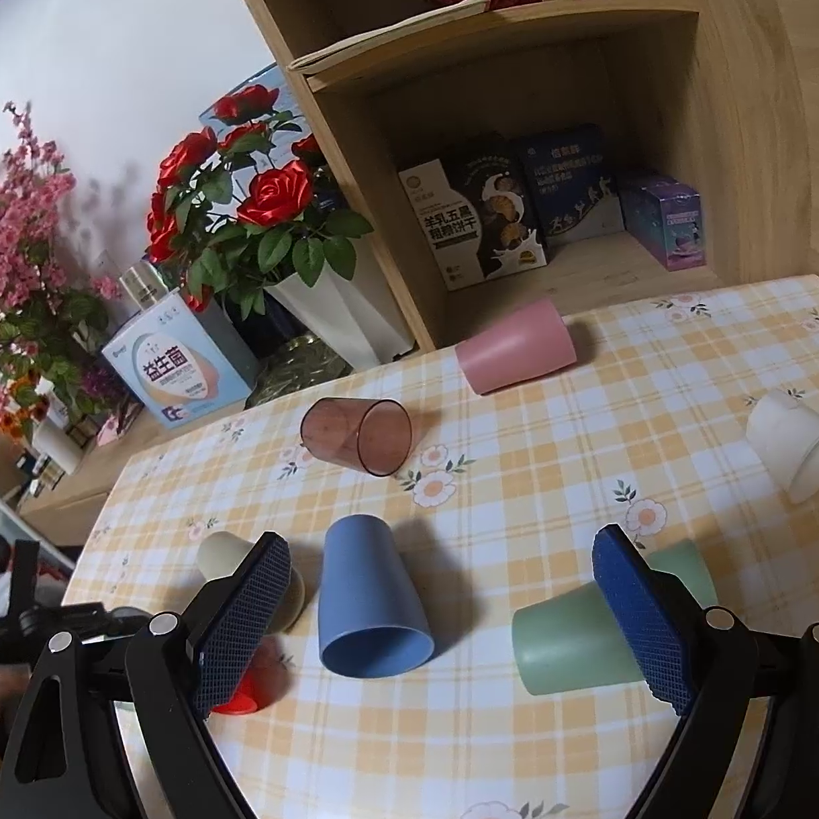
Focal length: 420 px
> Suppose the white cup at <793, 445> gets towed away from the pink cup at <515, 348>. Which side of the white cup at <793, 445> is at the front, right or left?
right
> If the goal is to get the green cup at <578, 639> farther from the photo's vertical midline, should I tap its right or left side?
left
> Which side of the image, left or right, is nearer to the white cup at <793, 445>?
right
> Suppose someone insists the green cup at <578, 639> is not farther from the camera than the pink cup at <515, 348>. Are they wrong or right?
right
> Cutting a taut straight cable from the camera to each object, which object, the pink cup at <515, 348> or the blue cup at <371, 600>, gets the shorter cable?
the blue cup
